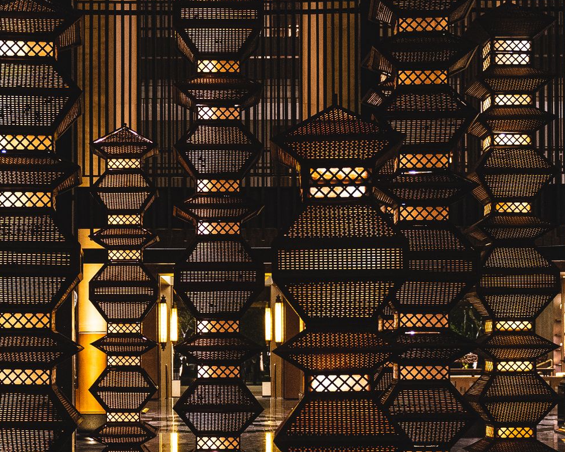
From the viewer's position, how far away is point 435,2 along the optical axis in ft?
22.3

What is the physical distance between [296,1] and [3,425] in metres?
6.20

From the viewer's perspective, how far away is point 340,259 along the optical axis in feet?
18.8

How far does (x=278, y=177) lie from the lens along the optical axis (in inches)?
432

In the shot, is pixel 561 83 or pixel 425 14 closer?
pixel 425 14

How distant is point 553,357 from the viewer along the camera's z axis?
69.4 feet

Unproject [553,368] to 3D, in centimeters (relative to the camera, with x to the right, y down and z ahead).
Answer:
(475, 250, 2060)

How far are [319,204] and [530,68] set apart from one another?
225 cm

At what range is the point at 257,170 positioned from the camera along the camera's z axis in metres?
11.0

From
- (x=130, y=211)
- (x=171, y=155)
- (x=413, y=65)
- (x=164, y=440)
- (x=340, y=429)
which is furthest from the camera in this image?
(x=164, y=440)

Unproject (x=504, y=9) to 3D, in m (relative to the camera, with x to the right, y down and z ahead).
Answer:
(1.39, -1.35, 7.30)

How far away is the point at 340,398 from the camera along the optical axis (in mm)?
5777

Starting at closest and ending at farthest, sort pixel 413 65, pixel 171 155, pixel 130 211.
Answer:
pixel 413 65
pixel 130 211
pixel 171 155

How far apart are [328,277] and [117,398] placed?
11.9ft

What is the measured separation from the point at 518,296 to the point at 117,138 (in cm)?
326

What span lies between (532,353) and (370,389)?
190 cm

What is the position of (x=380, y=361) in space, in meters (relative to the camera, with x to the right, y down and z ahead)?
(0.48, 0.67, 5.78)

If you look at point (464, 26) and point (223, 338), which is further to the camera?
point (464, 26)

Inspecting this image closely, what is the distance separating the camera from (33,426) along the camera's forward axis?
6225mm

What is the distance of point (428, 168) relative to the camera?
22.7ft

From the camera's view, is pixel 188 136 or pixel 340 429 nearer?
pixel 340 429

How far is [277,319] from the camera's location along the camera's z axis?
1708cm

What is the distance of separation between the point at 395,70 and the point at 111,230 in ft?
9.72
